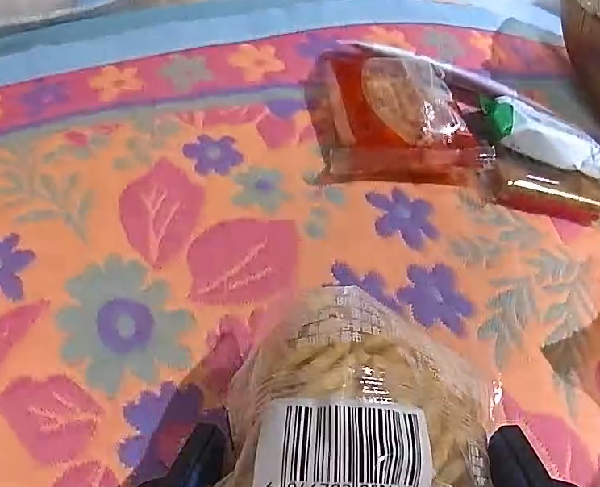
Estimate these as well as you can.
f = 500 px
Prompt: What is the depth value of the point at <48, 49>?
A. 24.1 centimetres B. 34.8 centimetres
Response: A. 24.1 centimetres

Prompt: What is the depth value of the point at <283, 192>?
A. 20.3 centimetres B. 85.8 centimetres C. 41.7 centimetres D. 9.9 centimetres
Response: A. 20.3 centimetres

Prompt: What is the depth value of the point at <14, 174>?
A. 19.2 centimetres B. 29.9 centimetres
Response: A. 19.2 centimetres

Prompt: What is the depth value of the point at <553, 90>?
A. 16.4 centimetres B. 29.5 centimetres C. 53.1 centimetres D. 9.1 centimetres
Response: B. 29.5 centimetres

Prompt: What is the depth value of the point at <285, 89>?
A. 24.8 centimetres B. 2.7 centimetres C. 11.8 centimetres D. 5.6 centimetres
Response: A. 24.8 centimetres

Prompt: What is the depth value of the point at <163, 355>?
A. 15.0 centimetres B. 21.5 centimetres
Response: A. 15.0 centimetres

